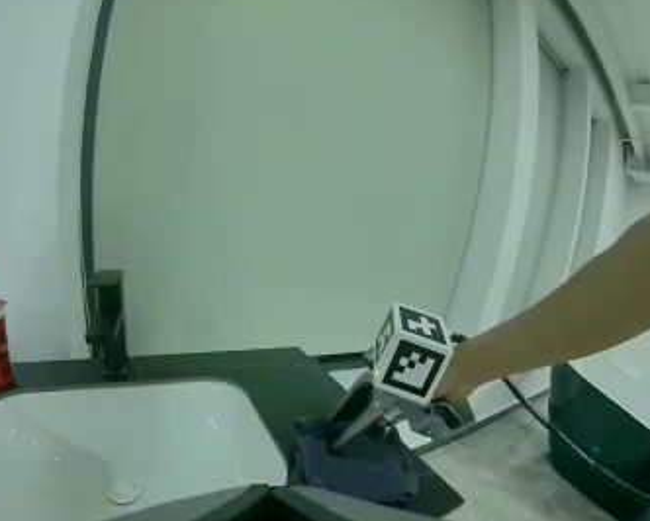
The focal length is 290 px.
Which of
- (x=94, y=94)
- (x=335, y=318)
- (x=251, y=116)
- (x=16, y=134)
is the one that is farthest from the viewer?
(x=335, y=318)

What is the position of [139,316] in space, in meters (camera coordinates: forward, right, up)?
(0.742, -0.535, -0.142)

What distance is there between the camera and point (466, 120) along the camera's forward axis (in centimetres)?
127.3

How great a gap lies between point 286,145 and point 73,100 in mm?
569

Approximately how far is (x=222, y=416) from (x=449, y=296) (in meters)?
1.28

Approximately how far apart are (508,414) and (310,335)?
1.77 meters

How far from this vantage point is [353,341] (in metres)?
1.17

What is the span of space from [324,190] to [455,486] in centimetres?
143.7

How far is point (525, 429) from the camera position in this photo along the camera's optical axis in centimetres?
172.7

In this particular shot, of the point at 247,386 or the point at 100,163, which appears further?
the point at 100,163

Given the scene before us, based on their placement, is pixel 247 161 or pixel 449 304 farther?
pixel 449 304

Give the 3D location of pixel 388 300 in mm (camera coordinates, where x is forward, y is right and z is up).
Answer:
(1221, 261, -157)

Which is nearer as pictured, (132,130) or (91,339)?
(91,339)

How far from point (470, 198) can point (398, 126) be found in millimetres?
518

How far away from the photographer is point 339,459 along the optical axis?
0.30 m

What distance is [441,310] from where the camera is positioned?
1.42 metres

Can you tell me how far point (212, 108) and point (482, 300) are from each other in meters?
1.29

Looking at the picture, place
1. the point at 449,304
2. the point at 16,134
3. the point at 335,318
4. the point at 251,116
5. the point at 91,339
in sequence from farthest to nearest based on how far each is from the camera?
the point at 449,304, the point at 335,318, the point at 251,116, the point at 16,134, the point at 91,339

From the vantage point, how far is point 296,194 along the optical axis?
0.93 meters

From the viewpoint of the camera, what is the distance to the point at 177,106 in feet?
2.35

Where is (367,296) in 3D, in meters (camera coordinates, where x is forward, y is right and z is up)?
(1.156, 0.164, -0.135)

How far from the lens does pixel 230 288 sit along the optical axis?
872 mm

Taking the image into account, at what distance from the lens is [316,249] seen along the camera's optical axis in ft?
3.28
